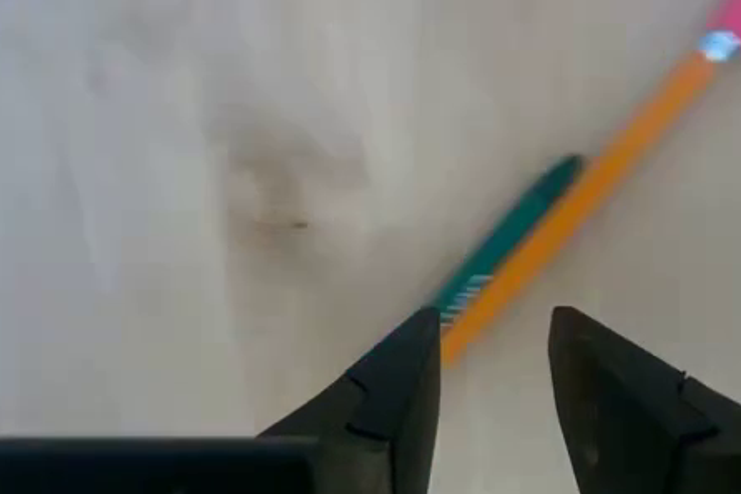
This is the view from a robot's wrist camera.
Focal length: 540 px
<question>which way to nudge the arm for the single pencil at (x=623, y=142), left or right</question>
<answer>The answer is right.</answer>
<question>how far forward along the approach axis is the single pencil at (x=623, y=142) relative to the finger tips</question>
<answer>About 4.2 cm along the axis.</answer>
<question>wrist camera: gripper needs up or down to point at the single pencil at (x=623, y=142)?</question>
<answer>It's up.</answer>
